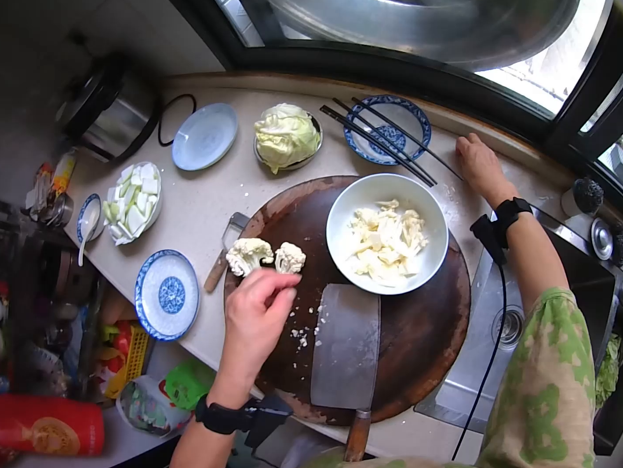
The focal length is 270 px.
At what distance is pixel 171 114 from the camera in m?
0.624

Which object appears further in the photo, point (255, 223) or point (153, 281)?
point (153, 281)

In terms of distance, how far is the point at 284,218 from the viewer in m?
0.426

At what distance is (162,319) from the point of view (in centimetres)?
48.1

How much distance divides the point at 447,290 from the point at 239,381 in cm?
30.2

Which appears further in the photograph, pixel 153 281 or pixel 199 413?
pixel 153 281

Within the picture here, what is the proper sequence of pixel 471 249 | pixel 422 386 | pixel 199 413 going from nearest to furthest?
pixel 199 413 → pixel 422 386 → pixel 471 249

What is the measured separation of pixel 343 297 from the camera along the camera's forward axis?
1.233 feet

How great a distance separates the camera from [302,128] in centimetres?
41.5

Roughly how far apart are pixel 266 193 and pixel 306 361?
1.004 ft

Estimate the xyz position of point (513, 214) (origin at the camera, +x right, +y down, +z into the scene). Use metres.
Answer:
(0.268, -0.031, 0.284)

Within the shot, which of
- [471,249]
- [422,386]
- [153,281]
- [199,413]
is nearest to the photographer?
[199,413]

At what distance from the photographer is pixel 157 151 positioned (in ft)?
2.000

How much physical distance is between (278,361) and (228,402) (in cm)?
15.4

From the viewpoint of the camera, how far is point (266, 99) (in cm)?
56.6

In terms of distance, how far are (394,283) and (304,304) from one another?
0.442 ft

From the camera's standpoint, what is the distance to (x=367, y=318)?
35.8 centimetres

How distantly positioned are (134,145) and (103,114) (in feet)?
0.463

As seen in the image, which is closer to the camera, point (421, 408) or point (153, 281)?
point (421, 408)

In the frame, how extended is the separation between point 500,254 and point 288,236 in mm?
325

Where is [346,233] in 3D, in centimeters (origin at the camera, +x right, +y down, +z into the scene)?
(4.9, 0.0, 37.8)

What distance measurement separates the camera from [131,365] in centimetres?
117.6

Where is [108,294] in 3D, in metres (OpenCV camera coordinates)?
(-0.918, 0.259, 0.948)
